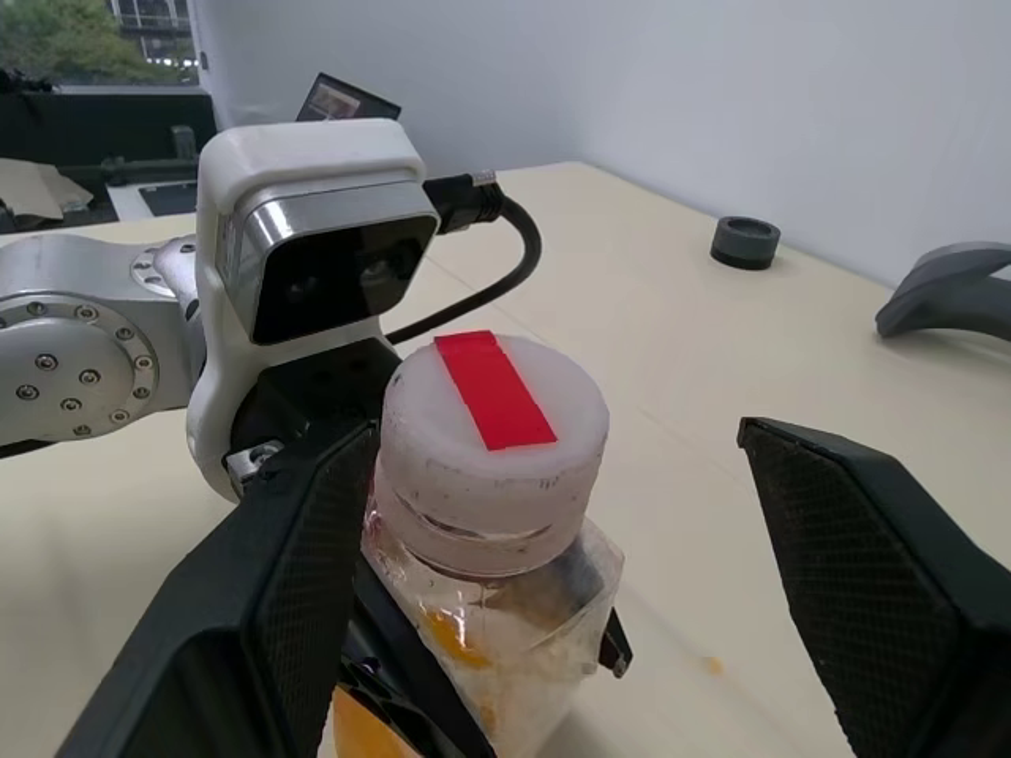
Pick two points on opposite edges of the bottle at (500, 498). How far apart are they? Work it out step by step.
Real size ≈ 6.9 cm
Endpoints: (467, 705), (527, 340)
Size in the image = sqrt((527 - 467)^2 + (705 - 340)^2) = 370 px
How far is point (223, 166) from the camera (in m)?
0.12
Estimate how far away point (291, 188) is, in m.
0.12
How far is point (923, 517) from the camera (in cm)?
6.7
